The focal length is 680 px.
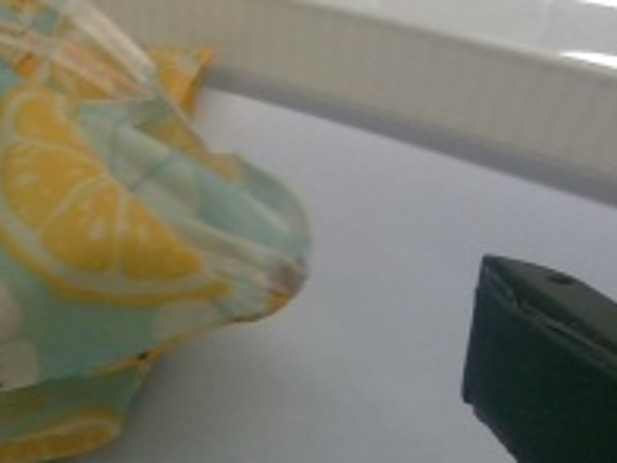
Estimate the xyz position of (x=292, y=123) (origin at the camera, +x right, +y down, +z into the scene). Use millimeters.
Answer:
(-7, -39, 252)

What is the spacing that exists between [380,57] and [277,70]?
1.52 inches

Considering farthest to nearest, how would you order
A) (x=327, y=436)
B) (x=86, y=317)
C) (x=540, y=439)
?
(x=327, y=436)
(x=86, y=317)
(x=540, y=439)

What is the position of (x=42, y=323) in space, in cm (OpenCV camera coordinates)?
(-4.8, 1.7, 11.6)

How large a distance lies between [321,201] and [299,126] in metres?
0.036

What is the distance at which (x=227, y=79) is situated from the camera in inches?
10.37

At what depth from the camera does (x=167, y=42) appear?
0.262 metres

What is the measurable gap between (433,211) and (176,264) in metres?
0.133

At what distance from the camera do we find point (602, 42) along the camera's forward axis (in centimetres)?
30.2

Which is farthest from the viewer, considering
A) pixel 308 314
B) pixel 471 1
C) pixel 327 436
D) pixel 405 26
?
pixel 471 1

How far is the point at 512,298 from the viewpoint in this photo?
0.304ft

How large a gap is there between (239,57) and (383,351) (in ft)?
0.410

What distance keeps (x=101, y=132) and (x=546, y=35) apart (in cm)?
21.7

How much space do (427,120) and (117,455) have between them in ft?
0.515

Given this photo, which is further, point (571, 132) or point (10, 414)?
point (571, 132)

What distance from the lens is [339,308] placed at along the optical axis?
205 mm

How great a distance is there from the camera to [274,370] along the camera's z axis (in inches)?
7.43

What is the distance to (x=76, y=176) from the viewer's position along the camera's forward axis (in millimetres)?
117

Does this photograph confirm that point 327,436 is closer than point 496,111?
Yes

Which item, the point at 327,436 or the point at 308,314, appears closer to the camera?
the point at 327,436

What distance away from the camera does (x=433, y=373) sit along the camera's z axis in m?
0.195

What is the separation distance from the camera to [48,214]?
0.376ft

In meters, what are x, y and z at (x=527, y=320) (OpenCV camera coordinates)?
(0.026, 0.011, 0.088)
